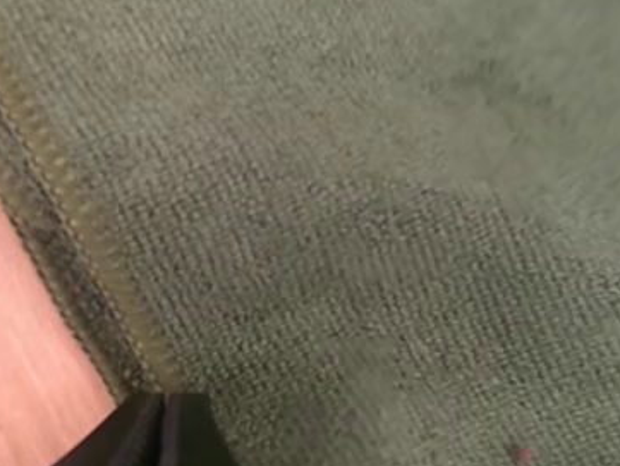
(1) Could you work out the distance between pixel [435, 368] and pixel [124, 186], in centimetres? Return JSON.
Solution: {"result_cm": 8.7}
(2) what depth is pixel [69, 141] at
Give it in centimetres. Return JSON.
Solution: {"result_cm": 14.8}
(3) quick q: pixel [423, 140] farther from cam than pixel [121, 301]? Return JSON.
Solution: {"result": true}
